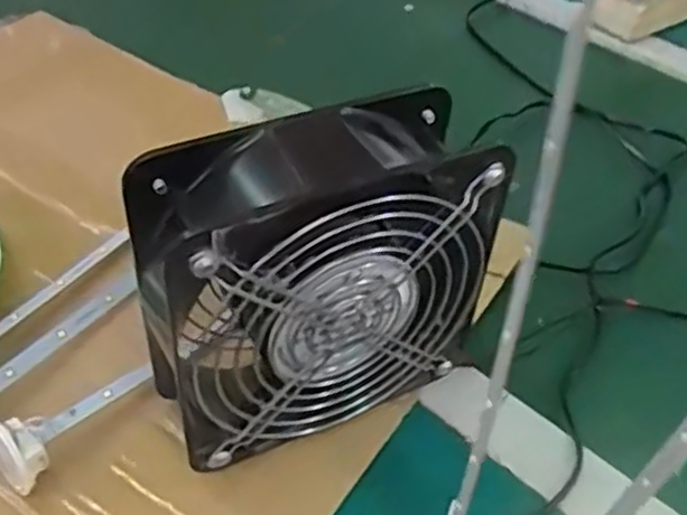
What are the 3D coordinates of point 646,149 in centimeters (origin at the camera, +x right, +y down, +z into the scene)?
(22.7, -8.1, 58.3)

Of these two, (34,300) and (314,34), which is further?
(314,34)

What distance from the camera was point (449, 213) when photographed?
306 millimetres

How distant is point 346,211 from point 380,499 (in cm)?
14.9

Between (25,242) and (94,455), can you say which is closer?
(94,455)

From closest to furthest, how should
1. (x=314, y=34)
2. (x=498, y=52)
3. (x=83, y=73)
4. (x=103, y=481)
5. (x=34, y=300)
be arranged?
1. (x=103, y=481)
2. (x=34, y=300)
3. (x=83, y=73)
4. (x=498, y=52)
5. (x=314, y=34)

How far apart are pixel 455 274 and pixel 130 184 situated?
145mm

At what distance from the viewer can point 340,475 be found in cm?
35.8

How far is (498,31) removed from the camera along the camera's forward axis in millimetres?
724

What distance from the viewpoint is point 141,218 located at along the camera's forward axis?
0.972 ft

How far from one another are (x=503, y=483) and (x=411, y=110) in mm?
182

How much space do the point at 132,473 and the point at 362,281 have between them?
0.478 ft

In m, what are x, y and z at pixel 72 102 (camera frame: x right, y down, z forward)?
(-0.218, -0.125, 0.609)

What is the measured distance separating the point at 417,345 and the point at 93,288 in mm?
187

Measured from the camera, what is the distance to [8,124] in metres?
0.588

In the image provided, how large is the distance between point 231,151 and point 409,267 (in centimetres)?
8.6

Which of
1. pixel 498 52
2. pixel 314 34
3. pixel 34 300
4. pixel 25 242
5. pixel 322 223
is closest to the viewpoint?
pixel 322 223

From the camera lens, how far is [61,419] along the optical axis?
13.90 inches

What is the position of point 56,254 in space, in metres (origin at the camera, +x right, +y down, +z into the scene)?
(-0.179, -0.002, 0.472)

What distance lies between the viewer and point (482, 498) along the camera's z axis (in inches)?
14.09

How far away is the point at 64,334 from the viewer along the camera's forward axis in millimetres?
394

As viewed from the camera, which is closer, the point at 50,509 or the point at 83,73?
the point at 50,509

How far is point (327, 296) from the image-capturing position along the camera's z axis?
0.305 metres
